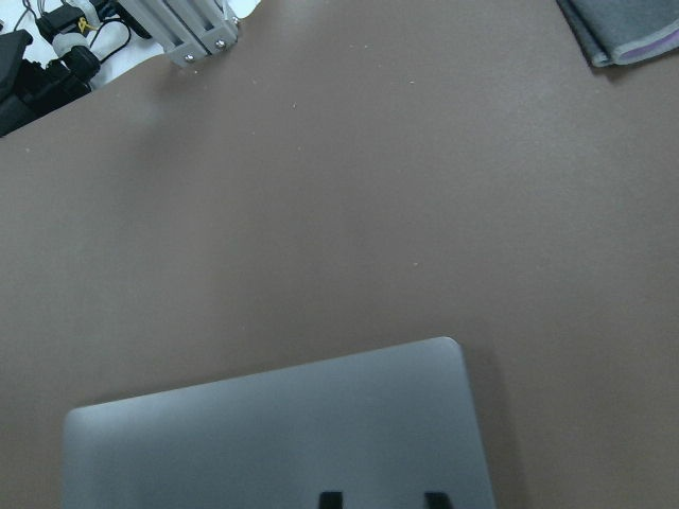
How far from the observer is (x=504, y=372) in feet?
0.956

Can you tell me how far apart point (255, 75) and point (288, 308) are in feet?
0.709

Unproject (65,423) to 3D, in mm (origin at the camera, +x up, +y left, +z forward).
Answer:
(-135, 217, 386)

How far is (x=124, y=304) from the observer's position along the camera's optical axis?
1.338 ft

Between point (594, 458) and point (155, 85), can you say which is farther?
point (155, 85)

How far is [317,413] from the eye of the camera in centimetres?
31.5

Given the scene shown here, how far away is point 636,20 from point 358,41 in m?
0.200

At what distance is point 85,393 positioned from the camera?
1.293 ft

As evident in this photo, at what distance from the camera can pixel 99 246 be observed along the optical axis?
1.437 feet

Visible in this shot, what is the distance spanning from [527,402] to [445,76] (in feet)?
0.774

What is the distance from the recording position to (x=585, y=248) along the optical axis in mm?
297

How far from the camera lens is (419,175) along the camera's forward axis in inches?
13.78

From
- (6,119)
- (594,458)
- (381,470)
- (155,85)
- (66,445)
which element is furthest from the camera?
(6,119)

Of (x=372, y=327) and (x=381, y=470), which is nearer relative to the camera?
(x=381, y=470)

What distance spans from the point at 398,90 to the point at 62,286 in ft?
1.109

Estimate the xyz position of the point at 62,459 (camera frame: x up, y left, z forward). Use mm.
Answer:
(-162, 218, 383)

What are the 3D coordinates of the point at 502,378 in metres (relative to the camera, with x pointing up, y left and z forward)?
(-0.074, -0.096, 0.291)

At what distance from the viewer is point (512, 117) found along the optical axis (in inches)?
13.34

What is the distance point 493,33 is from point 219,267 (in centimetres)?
27.4

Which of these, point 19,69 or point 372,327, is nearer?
point 372,327

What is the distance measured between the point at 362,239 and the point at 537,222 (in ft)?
0.382

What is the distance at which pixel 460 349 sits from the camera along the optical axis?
0.978 feet

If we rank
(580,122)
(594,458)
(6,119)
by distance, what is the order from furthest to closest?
1. (6,119)
2. (580,122)
3. (594,458)
